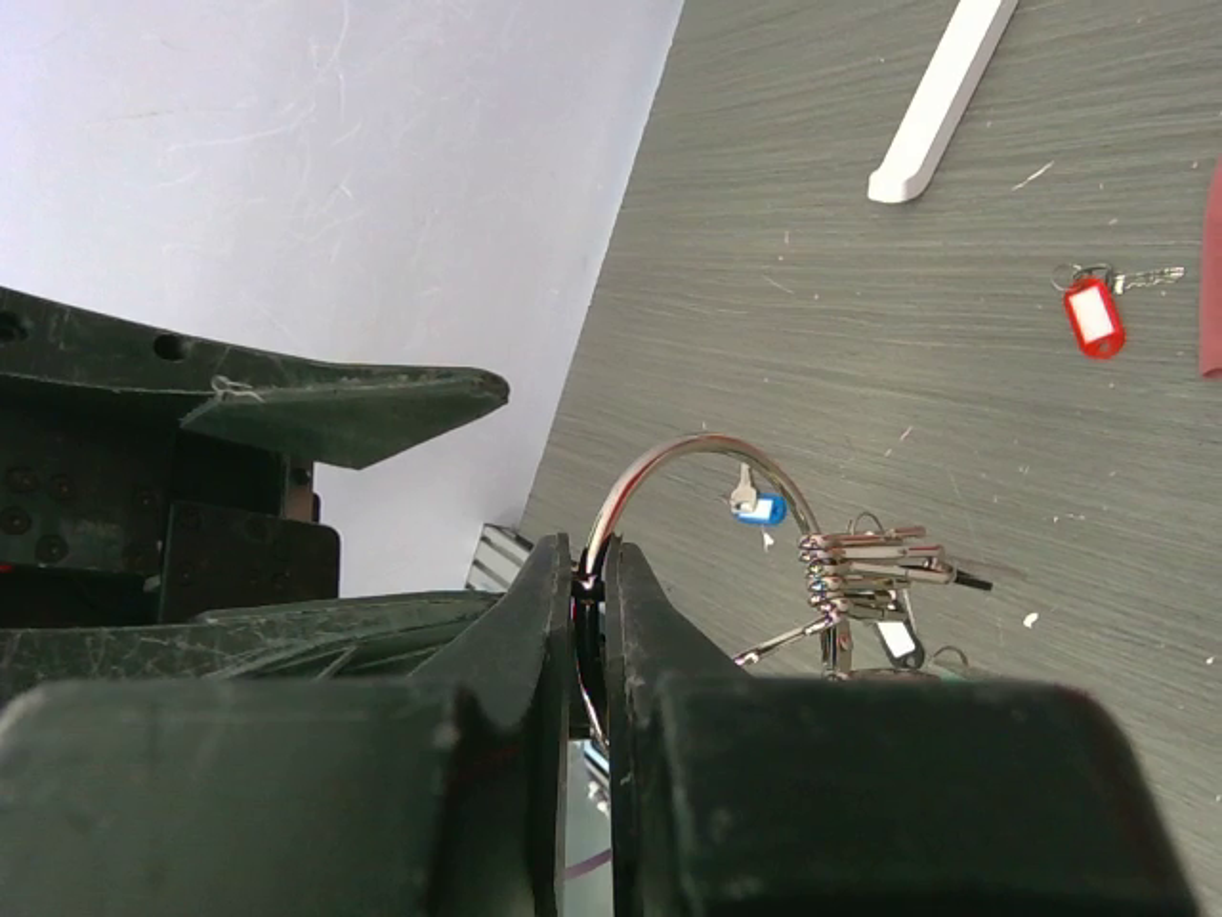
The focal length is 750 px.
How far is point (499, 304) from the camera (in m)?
0.80
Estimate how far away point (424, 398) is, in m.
0.18
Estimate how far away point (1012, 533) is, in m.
0.43
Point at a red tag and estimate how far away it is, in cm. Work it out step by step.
Pixel: (1093, 314)
Opposite edges: (1081, 280), (1107, 358)
Span in pixels = √((1107 − 1081)² + (358 − 280)²) = 82 px
Real span ≈ 4.8 cm
Distance from the camera = focal length × real span ÷ span in pixels = 750 × 4.8 ÷ 82 = 43.9 cm
